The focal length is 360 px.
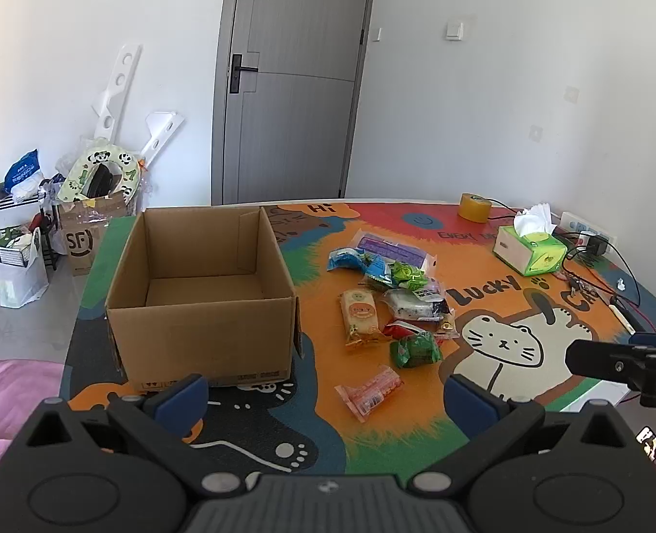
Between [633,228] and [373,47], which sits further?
[373,47]

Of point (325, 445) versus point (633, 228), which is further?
point (633, 228)

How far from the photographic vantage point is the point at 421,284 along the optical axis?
17.34 inches

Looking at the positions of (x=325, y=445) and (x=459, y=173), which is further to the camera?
(x=459, y=173)

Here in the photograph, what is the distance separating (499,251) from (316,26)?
5.916 feet

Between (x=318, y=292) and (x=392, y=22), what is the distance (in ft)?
6.007

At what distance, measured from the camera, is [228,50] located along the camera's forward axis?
1655 mm

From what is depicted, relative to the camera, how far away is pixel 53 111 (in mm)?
1386

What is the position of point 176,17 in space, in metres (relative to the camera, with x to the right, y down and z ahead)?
(-0.783, -1.330, 1.440)

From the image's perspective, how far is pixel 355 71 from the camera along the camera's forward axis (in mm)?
1983

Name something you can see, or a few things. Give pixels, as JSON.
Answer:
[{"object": "cardboard box", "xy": [203, 302]}]

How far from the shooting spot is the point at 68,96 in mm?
1392

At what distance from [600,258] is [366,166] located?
1490 millimetres

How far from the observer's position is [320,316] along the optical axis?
42.2 cm

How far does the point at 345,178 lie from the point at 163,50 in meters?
1.393

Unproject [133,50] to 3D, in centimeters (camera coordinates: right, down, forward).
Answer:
(-99.9, -114.6, 142.4)

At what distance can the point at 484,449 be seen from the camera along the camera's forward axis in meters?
0.066

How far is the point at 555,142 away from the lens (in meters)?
0.937
